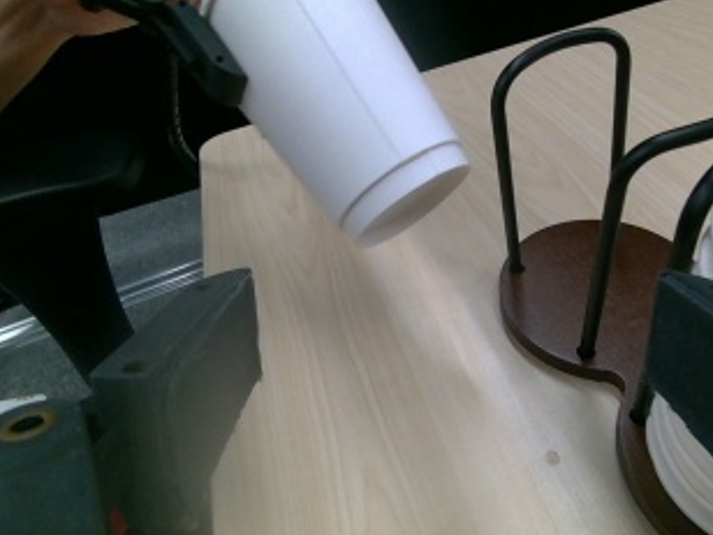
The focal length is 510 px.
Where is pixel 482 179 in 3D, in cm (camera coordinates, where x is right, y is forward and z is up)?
(9.3, 36.3, 6.5)

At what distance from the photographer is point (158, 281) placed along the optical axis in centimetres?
144.8

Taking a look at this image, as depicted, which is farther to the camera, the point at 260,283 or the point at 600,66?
the point at 600,66

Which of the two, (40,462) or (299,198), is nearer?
(40,462)

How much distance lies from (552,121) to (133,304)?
1274mm

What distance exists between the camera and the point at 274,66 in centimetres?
19.8

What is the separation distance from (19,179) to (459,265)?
306 mm

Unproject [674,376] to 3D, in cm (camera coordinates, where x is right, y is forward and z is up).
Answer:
(5.7, 8.5, -2.0)

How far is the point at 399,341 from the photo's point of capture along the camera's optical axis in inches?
10.92

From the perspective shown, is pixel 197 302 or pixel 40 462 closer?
pixel 40 462

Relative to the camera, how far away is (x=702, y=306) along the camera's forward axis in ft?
0.251

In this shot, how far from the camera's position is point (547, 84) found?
1.438 feet

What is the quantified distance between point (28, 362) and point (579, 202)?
1.393m

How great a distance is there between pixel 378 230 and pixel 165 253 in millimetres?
1436

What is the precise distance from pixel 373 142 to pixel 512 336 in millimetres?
133

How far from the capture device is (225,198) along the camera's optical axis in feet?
1.400

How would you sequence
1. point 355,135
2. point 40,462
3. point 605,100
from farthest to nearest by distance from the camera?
point 605,100
point 355,135
point 40,462

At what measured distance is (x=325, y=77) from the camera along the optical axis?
19.3cm

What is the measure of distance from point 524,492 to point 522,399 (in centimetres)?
4.4

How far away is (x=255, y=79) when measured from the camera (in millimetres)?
205

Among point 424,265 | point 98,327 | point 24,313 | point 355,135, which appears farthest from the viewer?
point 24,313

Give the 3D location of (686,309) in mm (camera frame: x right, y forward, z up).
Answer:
(57, 81, -7)

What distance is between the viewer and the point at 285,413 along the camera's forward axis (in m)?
0.263
